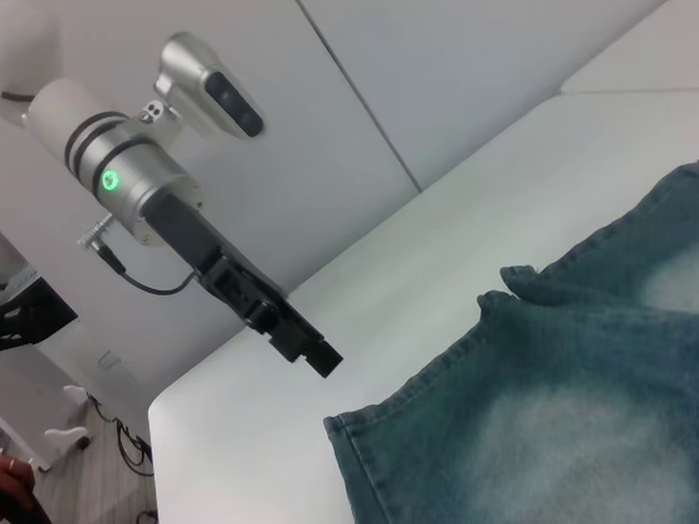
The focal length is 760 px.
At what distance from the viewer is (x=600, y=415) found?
0.402m

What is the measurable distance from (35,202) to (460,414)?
1.647 feet

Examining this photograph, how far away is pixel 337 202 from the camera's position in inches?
34.29

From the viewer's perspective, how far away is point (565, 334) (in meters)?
0.468

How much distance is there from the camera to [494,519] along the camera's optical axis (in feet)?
1.272

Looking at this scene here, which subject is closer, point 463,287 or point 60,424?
point 463,287

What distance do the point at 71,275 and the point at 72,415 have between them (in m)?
2.356

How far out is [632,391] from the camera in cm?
39.8

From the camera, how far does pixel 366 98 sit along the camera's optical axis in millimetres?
850

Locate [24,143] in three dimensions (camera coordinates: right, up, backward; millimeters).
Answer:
(-313, 114, -750)

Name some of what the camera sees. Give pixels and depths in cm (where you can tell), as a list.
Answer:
- dark stand [8, 312]
- hem [449, 361]: 53.4 cm

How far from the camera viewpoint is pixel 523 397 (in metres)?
0.454

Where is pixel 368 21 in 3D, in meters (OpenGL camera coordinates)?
(0.021, 0.260, -0.829)

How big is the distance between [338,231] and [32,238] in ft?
1.057

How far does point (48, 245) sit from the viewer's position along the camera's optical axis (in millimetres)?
783

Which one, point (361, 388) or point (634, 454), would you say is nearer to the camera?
point (634, 454)

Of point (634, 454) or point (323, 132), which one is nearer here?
point (634, 454)

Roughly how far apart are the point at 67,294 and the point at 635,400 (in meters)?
0.601
